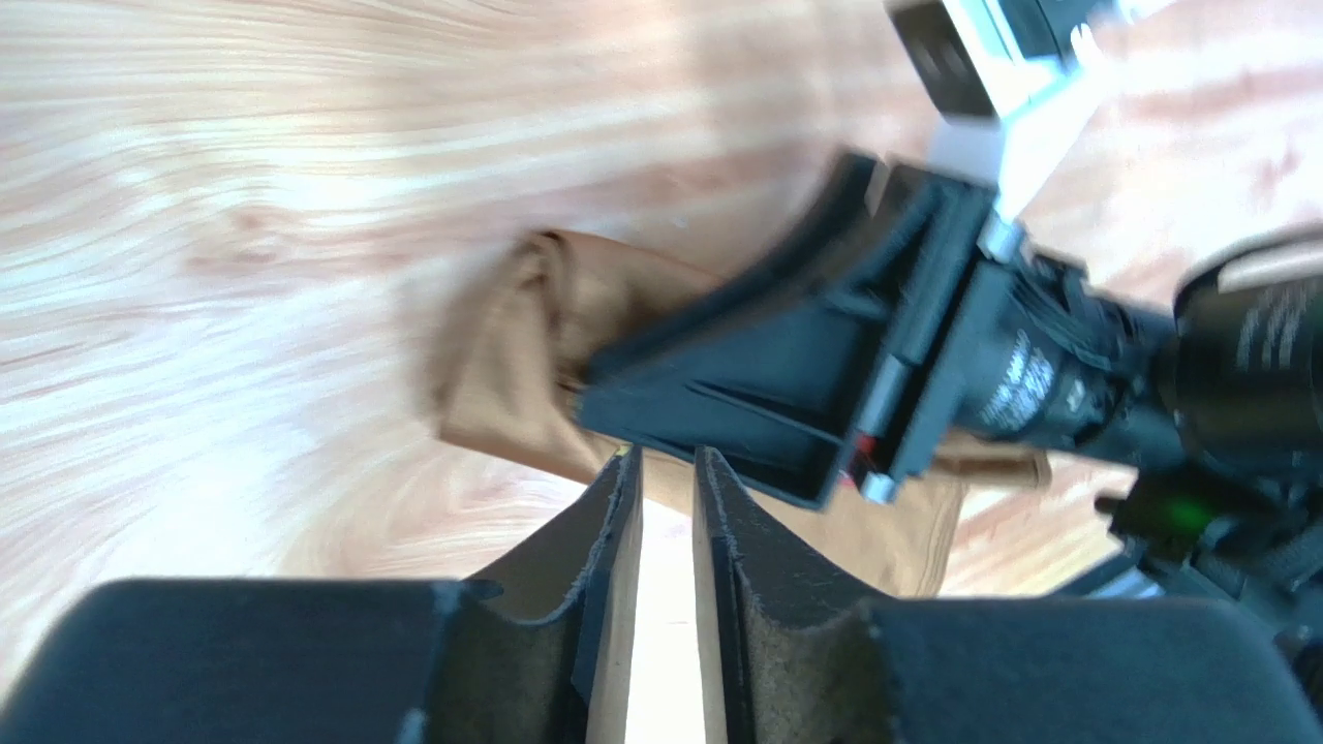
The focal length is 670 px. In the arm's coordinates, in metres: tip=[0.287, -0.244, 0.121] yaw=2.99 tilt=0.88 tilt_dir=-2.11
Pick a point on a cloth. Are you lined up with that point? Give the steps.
Cloth: pixel (581, 287)
Going straight down, the gripper lands at: (583, 423)
Error right in the picture: about 0.012 m
Error up in the picture: about 0.043 m
Picture right, in the arm's axes = (cos(yaw), sin(yaw)) = (cos(2.99), sin(2.99)) = (-0.989, 0.151)
Picture up, in the arm's axes = (-sin(yaw), cos(yaw)) = (-0.151, -0.989)
Move = error right * picture right + error up * picture up = 0.012 * (-0.989, 0.151) + 0.043 * (-0.151, -0.989) = (-0.018, -0.041) m
Goal = tip + move = (0.287, -0.244) + (-0.018, -0.041) = (0.269, -0.285) m
Distance to move = sqrt((-0.018)^2 + (-0.041)^2) = 0.045 m
Lined up (within 0.02 m)? 0.045 >= 0.02, so no
